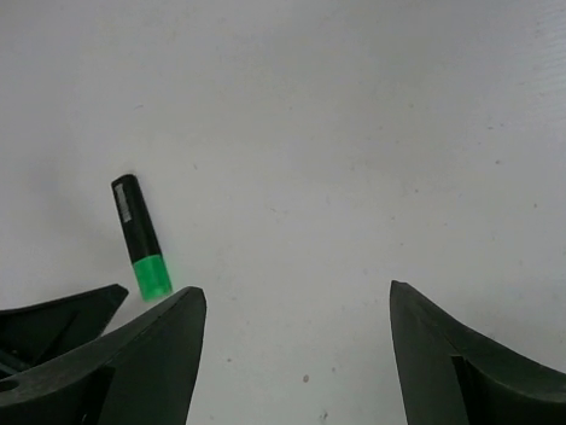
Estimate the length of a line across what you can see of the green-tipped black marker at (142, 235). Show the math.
Real size ~ 2.5 cm
Edges: (126, 241), (155, 232)
Size in pixels = sqrt((155 - 126)**2 + (241 - 232)**2) = 30 px
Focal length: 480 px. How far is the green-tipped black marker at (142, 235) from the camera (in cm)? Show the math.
Distance from the camera = focal length * real size / size in pixels = 480 * 2.5 / 30 = 40.0 cm
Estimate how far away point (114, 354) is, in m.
0.09
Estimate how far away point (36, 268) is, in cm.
50.8
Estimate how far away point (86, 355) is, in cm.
9.0
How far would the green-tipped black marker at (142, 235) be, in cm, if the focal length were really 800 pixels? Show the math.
Distance from the camera = focal length * real size / size in pixels = 800 * 2.5 / 30 = 66.7 cm
